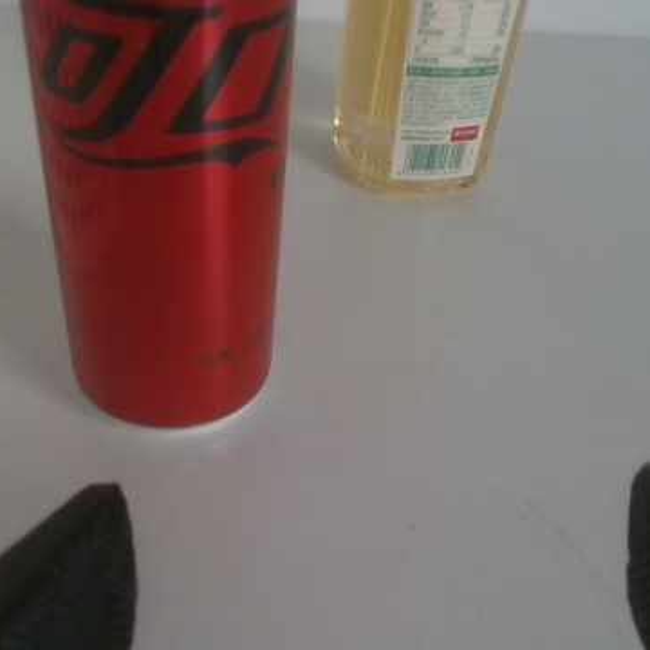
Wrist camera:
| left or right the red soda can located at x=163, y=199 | left |
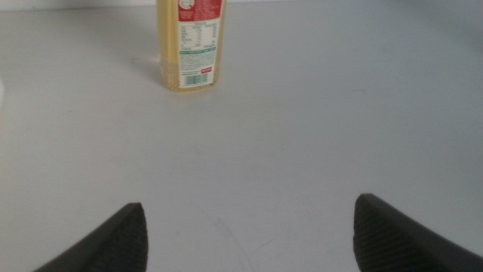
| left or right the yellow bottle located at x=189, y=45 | left |
